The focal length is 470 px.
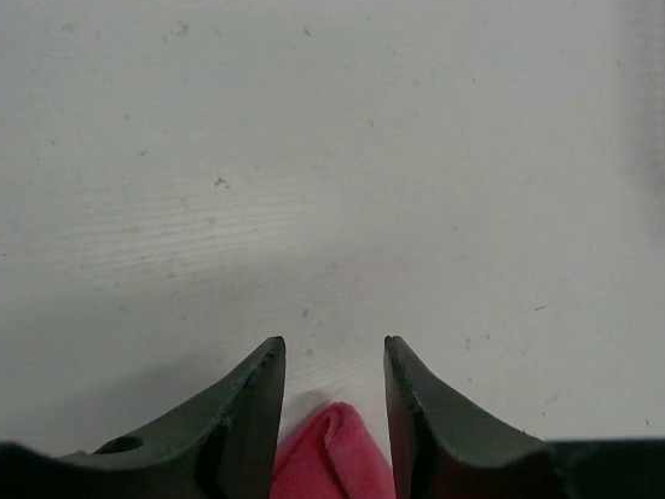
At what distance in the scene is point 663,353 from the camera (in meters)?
0.343

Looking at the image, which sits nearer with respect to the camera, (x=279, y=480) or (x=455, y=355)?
(x=279, y=480)

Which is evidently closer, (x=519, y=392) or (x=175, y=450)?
(x=175, y=450)

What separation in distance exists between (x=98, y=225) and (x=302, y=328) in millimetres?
95

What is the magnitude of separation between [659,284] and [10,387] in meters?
0.409

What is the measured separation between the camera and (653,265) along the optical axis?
34.6cm

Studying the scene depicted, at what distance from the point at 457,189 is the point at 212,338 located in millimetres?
157

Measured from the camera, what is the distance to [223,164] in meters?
0.211

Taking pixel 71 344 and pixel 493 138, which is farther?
pixel 493 138

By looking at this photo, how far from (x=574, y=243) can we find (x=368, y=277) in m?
0.163

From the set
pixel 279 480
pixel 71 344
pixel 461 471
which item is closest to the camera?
pixel 461 471

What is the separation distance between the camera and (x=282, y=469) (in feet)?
0.678

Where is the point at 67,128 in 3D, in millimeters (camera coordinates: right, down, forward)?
(-101, -46, 186)

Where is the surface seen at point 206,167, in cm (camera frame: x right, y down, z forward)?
(-5.4, -3.5, 20.8)

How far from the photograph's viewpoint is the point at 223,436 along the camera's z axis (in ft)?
0.250

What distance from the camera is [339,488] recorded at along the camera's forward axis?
0.694ft

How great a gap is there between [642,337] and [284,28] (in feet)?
1.059

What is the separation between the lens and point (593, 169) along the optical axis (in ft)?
1.059

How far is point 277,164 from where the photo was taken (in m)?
0.222

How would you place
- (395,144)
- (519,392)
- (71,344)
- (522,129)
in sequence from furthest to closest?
1. (522,129)
2. (519,392)
3. (395,144)
4. (71,344)

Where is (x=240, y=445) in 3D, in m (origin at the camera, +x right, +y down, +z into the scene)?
(-0.017, 0.035, 0.084)

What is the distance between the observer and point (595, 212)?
0.320m

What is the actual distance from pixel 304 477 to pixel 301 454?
0.39 inches
